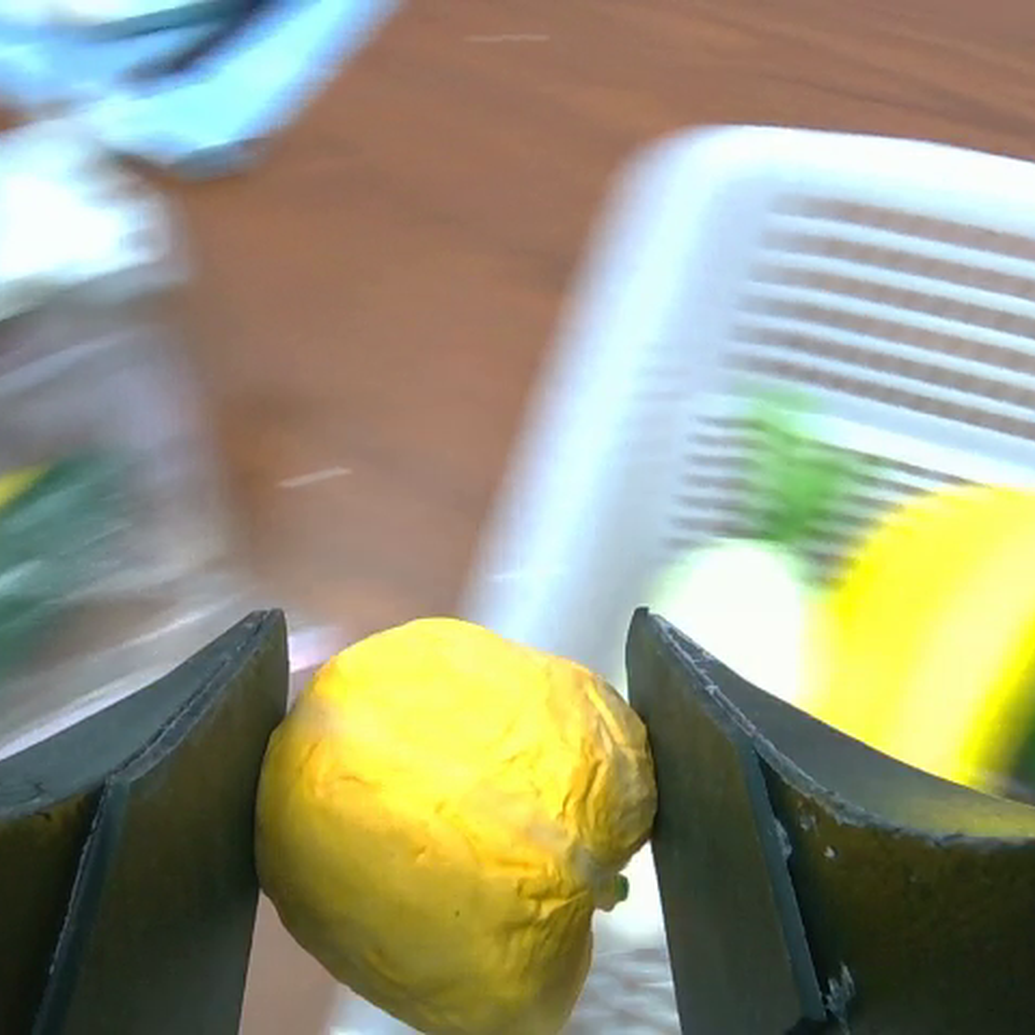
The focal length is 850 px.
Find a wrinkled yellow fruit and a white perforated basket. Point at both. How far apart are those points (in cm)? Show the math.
Wrinkled yellow fruit: at (451, 809), depth: about 10.3 cm
White perforated basket: at (710, 216), depth: about 28.6 cm
Gap in the image plane: about 16.3 cm
Depth gap = 28.6 - 10.3 = 18.3 cm
Straight-line distance = sqrt(gap in the image plane^2 + depth gap^2) = sqrt(16.3^2 + 18.3^2) = 24.5 cm
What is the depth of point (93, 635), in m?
0.330
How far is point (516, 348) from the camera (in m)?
0.370
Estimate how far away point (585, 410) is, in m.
0.239
